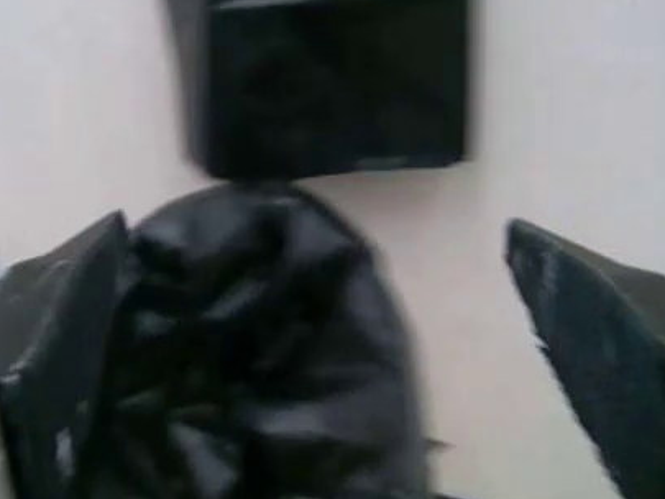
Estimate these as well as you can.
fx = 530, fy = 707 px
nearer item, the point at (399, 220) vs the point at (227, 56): point at (227, 56)
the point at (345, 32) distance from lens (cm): 43
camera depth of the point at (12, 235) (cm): 67
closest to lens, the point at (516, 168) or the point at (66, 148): point at (516, 168)
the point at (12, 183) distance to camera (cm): 63
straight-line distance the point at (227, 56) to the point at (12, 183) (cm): 38
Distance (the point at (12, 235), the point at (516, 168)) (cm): 62
